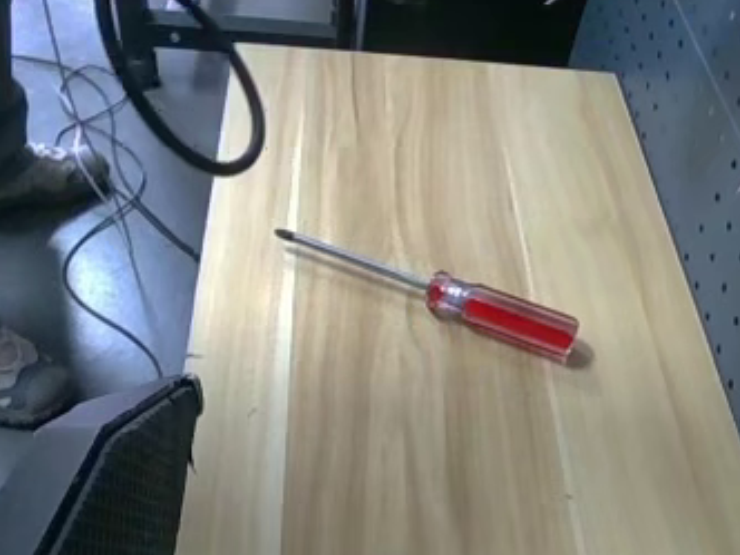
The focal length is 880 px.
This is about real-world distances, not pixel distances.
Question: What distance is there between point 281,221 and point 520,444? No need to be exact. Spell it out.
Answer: twenty centimetres

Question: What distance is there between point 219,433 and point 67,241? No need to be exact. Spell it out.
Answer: one hundred eight centimetres

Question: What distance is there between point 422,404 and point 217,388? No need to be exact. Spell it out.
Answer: ten centimetres

